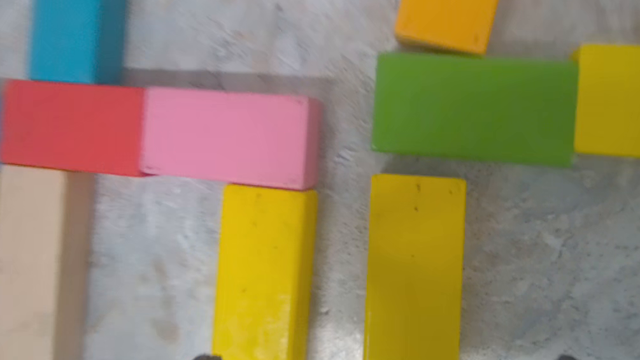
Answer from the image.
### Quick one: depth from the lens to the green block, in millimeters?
130 mm

